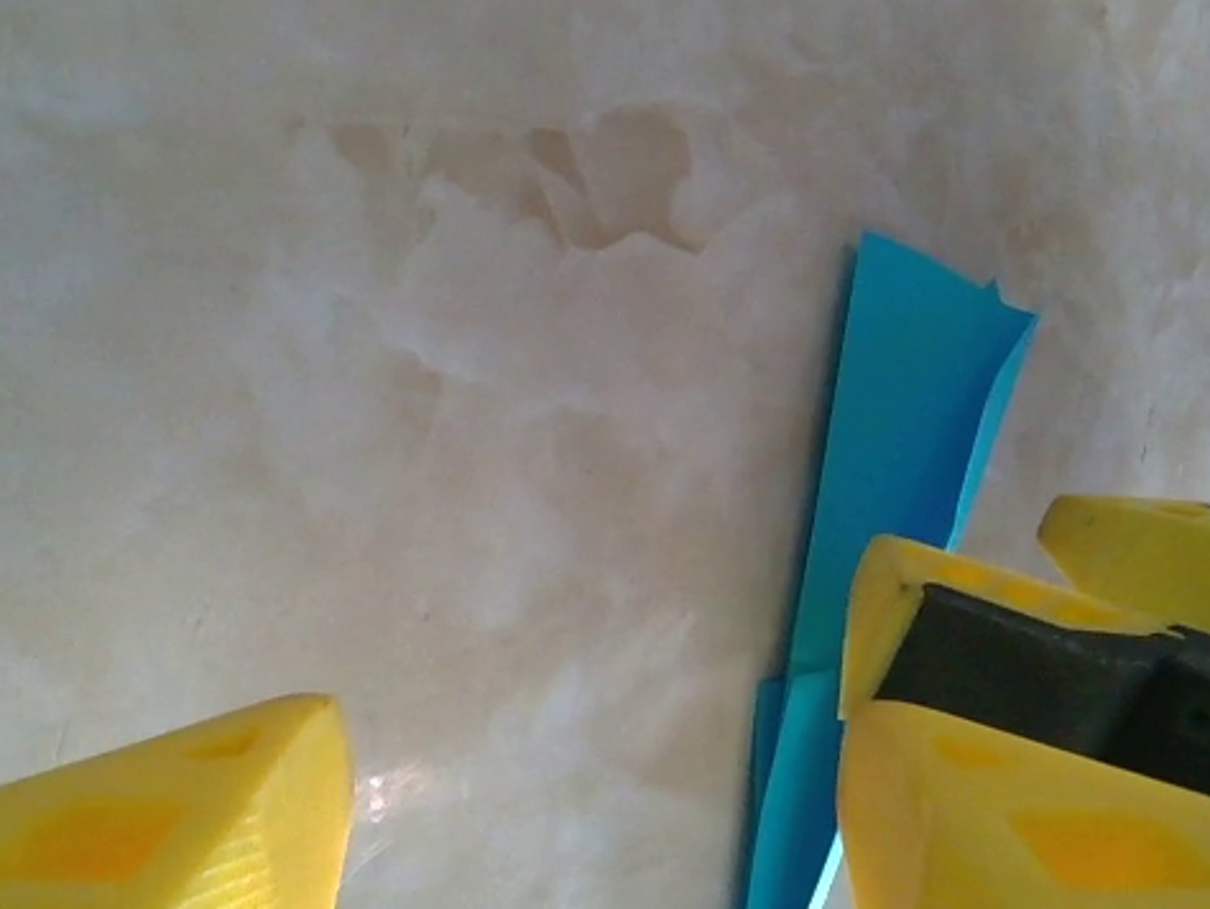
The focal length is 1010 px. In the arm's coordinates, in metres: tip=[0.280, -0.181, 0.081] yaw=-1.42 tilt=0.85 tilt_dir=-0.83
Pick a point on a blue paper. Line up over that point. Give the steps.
Blue paper: pixel (930, 353)
Where the gripper would land: (265, 608)
Gap right in the picture: about 0.167 m
Gap up in the picture: about 0.038 m
Picture right, in the arm's axes = (cos(yaw), sin(yaw)) = (cos(-1.42), sin(-1.42)) = (0.150, -0.989)
Picture up, in the arm's axes = (-sin(yaw), cos(yaw)) = (0.989, 0.150)
Move = gap right * picture right + gap up * picture up = 0.167 * (0.150, -0.989) + 0.038 * (0.989, 0.150) = (0.063, -0.159) m
Goal = tip + move = (0.280, -0.181) + (0.063, -0.159) = (0.343, -0.340) m
Length of the move = sqrt(0.063^2 + (-0.159)^2) = 0.171 m
Already lined up (within 0.02 m)? 0.171 >= 0.02, so no
